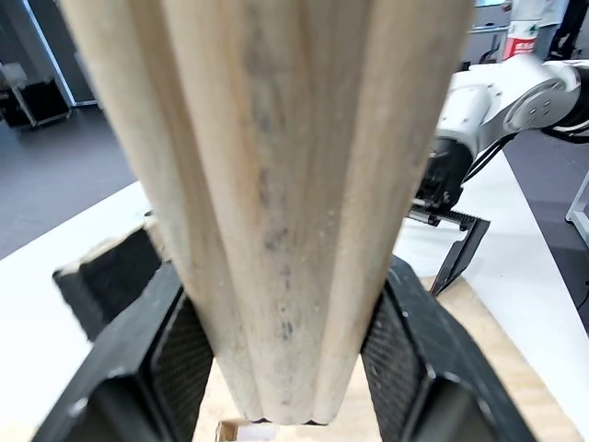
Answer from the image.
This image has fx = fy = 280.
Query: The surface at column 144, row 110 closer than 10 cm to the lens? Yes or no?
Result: Yes.
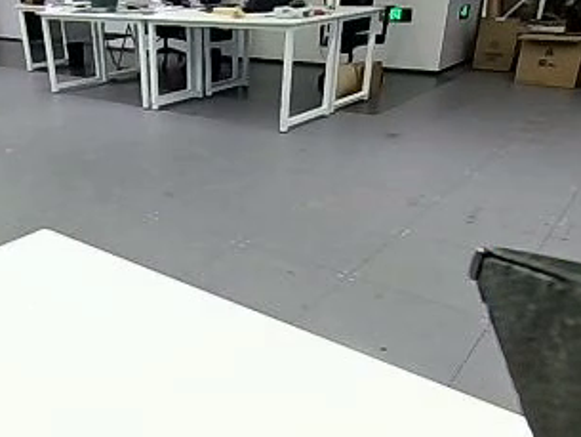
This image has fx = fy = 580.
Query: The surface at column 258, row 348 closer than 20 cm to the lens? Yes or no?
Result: No.
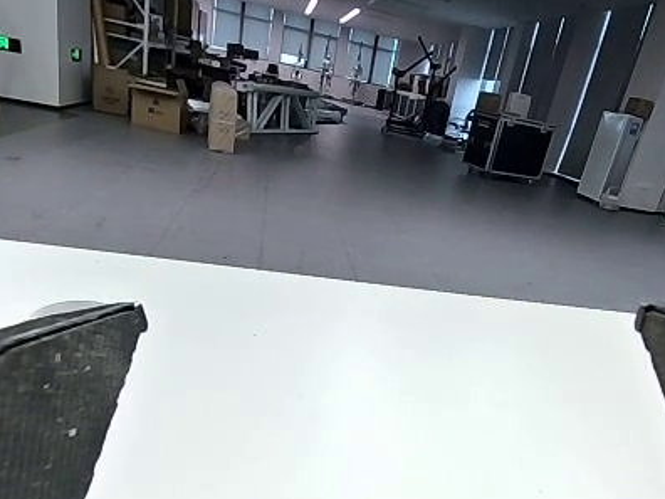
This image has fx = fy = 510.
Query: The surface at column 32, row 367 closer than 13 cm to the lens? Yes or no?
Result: Yes.
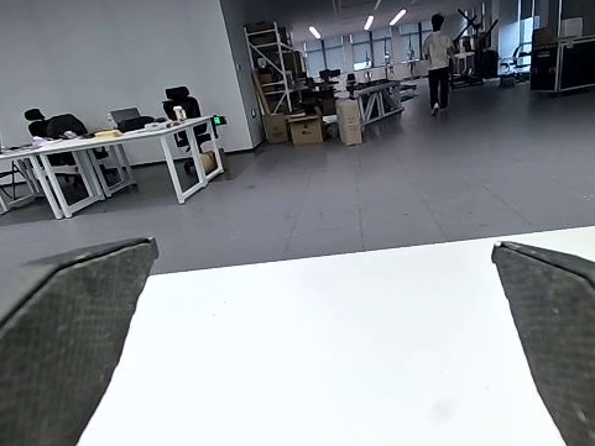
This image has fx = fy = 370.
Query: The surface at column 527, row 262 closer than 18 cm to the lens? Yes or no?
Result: Yes.
